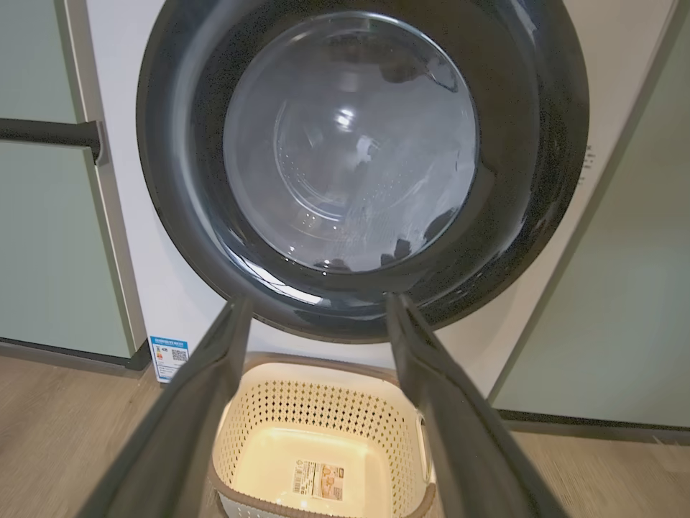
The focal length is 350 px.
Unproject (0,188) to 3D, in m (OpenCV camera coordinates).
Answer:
(-0.488, -0.100, 0.444)

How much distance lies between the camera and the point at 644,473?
0.65 metres

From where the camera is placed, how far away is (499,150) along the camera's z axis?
366 mm

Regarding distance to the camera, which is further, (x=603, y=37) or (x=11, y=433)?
(x=11, y=433)

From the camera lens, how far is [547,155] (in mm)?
358

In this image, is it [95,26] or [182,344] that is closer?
[95,26]

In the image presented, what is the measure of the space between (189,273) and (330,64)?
13.38 inches

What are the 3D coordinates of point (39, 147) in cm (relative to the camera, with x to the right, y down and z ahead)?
(-39.4, -14.5, 41.1)

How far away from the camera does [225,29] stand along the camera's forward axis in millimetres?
333

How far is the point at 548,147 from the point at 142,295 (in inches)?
22.44

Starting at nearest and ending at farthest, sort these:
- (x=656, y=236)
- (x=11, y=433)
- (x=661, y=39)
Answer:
(x=661, y=39) → (x=656, y=236) → (x=11, y=433)

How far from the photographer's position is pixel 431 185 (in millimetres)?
422

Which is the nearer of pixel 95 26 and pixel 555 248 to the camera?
pixel 95 26

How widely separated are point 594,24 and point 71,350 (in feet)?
3.03

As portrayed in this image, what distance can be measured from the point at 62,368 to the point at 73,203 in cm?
43.8

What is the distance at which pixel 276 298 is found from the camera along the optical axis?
1.565 ft

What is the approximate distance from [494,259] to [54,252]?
0.62 metres

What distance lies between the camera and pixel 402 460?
1.756ft

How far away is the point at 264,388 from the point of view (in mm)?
583

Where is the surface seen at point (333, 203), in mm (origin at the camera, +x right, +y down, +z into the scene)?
(-16, -72, 454)

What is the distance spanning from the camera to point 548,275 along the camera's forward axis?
1.567ft

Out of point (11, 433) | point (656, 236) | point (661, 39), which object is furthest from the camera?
point (11, 433)

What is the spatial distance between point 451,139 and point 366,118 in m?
0.10
